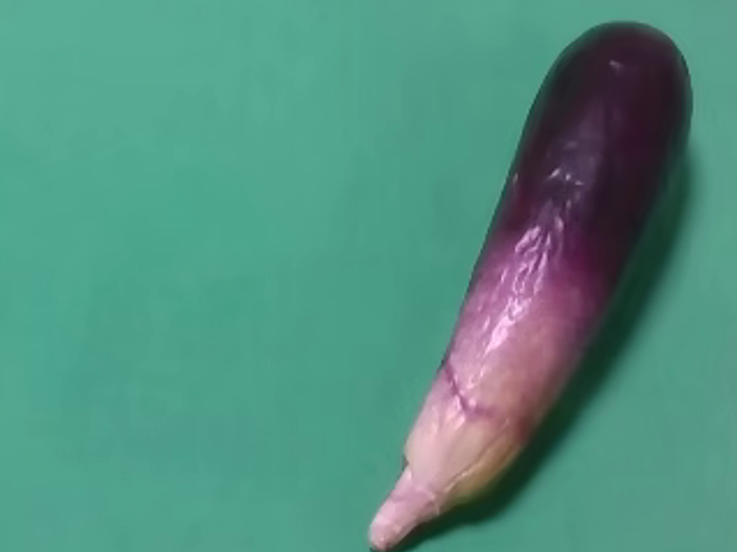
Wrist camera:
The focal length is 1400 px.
The distance from the camera to the purple eggplant is 35.7 centimeters.
A grasp on the purple eggplant requires a jaw opening of about 3.4 centimeters.
